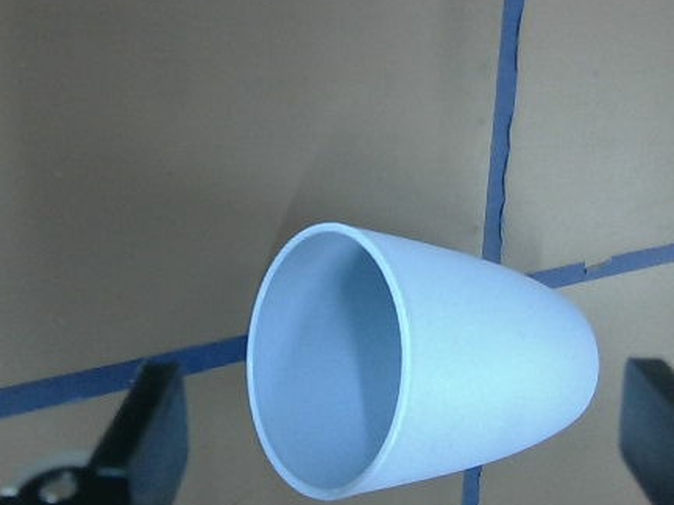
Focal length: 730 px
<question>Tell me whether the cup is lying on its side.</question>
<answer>Yes, it is.</answer>
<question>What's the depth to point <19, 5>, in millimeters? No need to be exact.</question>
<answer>Approx. 174 mm.</answer>
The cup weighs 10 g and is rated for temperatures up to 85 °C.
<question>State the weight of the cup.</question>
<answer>10 g</answer>
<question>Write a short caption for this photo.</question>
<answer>Pale blue cup on a taped surface</answer>
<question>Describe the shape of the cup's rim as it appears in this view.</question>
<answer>The rim appears as an oval.</answer>
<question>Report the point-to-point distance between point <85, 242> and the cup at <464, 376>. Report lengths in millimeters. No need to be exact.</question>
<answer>Approx. 107 mm.</answer>
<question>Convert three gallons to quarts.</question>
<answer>Three gallons is equal to 12 quarts.</answer>
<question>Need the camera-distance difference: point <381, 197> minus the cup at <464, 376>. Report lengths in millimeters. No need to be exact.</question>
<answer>Approx. 61 mm.</answer>
